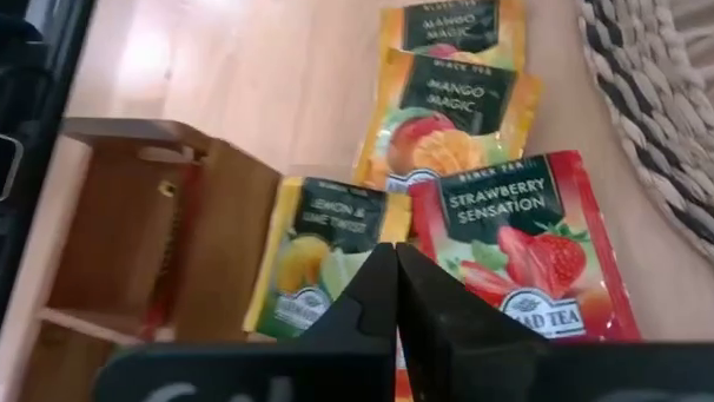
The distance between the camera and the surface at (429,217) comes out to 0.156 m.
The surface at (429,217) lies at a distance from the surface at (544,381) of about 0.121 m.
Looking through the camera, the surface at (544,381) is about 0.036 m away.
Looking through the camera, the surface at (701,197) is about 0.137 m away.
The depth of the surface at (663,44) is 0.150 m.
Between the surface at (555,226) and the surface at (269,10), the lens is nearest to the surface at (555,226).
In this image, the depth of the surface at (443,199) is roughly 0.155 m.
